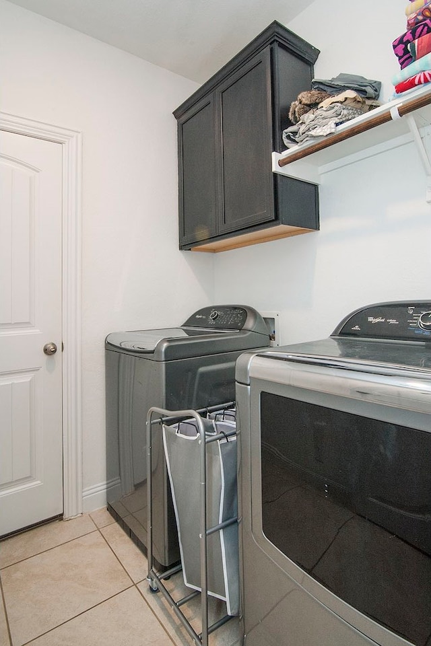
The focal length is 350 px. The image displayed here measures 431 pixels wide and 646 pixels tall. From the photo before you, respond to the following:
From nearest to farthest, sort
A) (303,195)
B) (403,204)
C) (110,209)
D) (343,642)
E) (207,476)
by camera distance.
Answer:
(343,642), (207,476), (403,204), (303,195), (110,209)

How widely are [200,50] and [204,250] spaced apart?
1.16 metres

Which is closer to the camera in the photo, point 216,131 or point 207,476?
point 207,476

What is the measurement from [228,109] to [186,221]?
0.66 metres

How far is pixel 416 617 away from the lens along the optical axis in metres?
0.67

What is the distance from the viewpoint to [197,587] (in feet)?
4.05

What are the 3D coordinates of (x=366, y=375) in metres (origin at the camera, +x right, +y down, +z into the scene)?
(0.32, 0.11, 0.73)

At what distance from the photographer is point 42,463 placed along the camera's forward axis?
186 centimetres

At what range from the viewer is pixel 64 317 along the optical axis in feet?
6.23

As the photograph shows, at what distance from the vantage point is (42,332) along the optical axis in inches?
73.0

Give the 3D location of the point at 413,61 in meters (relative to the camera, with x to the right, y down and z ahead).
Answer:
(0.64, -0.85, 1.14)

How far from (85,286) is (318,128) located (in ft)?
4.55

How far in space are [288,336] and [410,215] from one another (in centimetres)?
81

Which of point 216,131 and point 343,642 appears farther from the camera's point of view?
point 216,131

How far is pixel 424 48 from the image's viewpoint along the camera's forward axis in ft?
3.57

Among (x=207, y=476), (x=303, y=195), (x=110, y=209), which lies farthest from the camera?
(x=110, y=209)

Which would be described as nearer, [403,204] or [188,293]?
[403,204]

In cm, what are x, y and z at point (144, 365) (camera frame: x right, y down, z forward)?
(-32, 19, 157)

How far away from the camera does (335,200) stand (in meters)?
1.67

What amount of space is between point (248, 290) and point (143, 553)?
4.88 ft

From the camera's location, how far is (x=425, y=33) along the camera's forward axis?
109 cm

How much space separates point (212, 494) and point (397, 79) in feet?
4.82

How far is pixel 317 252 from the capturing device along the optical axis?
175 centimetres
